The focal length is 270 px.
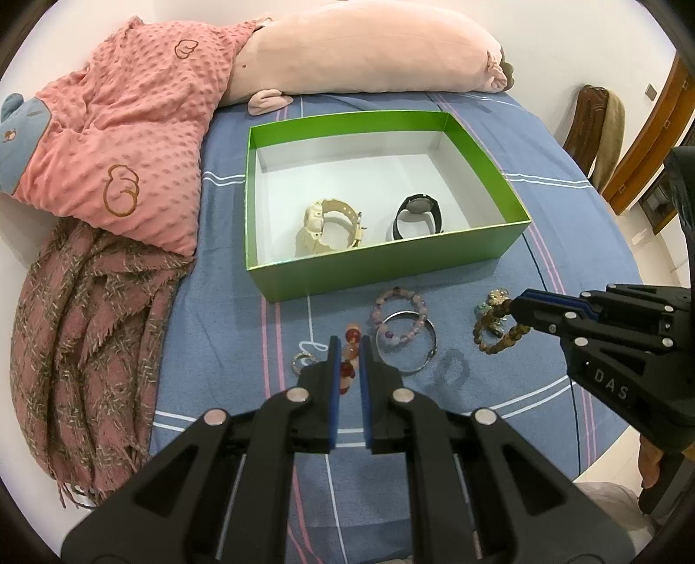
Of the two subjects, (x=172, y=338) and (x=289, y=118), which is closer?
(x=172, y=338)

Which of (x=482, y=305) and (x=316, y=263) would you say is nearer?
(x=316, y=263)

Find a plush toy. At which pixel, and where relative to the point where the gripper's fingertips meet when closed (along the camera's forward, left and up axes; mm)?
(369, 52), offset (227, -41, 442)

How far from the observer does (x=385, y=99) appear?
0.443 m

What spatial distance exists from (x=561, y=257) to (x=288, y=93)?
545mm

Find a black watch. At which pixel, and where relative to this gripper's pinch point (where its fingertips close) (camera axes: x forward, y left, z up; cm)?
(417, 215), offset (17.6, -8.4, 10.8)

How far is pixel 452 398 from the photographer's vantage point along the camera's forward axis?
0.708 feet

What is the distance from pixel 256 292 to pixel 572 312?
26.4cm

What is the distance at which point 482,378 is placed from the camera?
8.81 inches

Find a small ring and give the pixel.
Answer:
[302,361]

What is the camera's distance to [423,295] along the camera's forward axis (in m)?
0.262

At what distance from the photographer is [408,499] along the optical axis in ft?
0.562

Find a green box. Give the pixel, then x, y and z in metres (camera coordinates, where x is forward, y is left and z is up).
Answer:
(391, 269), at (0.246, -0.041, 0.006)

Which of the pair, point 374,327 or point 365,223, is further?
point 365,223

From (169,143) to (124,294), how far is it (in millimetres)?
209

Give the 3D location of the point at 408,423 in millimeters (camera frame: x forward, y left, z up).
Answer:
(67, -18, -42)

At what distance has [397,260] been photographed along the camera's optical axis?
0.233 m

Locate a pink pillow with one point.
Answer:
[130,143]

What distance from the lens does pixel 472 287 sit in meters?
0.268

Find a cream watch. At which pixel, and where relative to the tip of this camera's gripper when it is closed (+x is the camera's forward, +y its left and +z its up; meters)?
[330,228], offset (0.163, 0.018, 0.088)

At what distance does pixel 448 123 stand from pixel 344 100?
21.5 centimetres

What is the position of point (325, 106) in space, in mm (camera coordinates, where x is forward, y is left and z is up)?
(423, 41, 315)

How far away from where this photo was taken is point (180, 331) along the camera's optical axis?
0.235m
